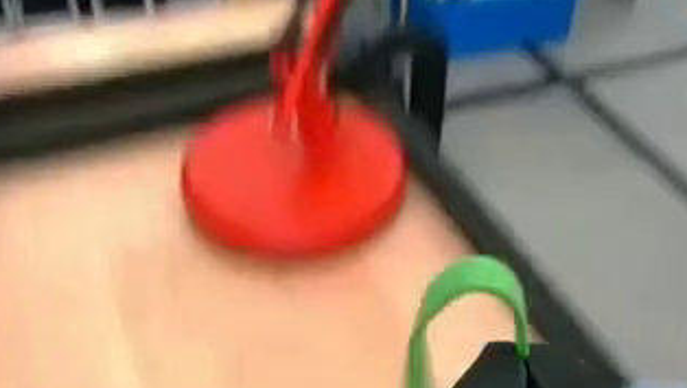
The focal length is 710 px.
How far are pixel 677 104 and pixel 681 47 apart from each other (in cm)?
37.7

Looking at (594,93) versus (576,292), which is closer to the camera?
(576,292)

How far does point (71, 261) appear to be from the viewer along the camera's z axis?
445 millimetres

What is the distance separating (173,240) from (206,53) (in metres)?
0.195

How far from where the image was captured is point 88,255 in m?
0.449

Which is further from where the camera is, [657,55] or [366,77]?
[657,55]

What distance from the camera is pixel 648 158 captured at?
1.841 m

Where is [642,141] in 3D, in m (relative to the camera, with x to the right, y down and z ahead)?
(0.839, -0.150, 1.902)

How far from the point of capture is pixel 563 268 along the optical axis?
5.070 feet

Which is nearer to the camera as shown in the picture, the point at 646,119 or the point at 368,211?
the point at 368,211

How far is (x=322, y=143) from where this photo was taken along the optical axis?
47.0 cm

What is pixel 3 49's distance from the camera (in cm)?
61.6

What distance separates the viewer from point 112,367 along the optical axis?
38.5 cm

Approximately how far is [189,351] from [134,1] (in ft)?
6.389

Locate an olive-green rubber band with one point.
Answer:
[467,316]

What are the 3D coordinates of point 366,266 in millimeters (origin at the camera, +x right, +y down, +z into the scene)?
(15, 45, 436)

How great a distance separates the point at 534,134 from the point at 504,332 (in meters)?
1.623

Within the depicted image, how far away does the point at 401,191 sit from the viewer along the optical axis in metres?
0.465
